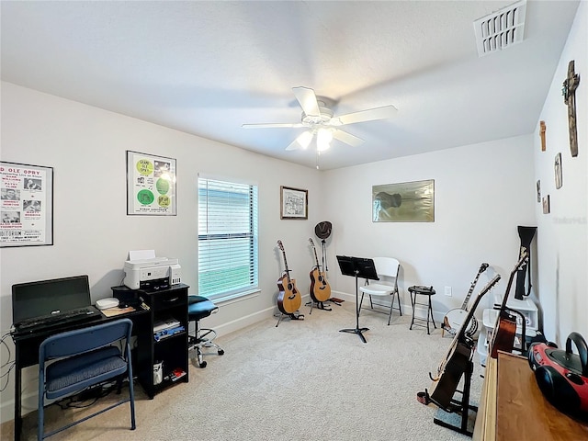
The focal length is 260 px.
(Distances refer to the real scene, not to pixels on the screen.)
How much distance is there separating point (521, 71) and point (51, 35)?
9.29 ft

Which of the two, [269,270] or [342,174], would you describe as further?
[342,174]

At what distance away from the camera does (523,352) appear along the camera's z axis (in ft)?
6.07

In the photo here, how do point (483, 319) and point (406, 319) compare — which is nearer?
point (483, 319)

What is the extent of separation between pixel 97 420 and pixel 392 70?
3195mm

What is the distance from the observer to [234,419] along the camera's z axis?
1898mm

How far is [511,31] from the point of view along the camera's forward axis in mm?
1357

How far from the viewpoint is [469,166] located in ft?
11.5

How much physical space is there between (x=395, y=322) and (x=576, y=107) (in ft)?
10.2

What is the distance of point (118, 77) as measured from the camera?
71.8 inches

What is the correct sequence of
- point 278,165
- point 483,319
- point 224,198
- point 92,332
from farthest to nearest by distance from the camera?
point 278,165 → point 224,198 → point 483,319 → point 92,332

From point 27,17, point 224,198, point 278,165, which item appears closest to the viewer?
point 27,17

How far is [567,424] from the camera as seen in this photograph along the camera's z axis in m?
0.79

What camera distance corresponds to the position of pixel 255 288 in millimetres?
3771

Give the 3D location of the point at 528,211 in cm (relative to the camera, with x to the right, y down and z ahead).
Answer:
(279, -10, 312)

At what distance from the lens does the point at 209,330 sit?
3150 millimetres

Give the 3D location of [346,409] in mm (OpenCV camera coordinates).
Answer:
(403, 1441, 2004)

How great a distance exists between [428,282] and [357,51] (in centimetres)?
336

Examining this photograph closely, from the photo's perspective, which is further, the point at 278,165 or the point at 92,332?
the point at 278,165

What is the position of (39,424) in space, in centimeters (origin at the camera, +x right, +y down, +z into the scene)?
(-149, 120, 154)

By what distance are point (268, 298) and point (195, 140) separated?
7.91 ft

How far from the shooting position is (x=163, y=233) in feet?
9.18

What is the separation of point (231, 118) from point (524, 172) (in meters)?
3.42
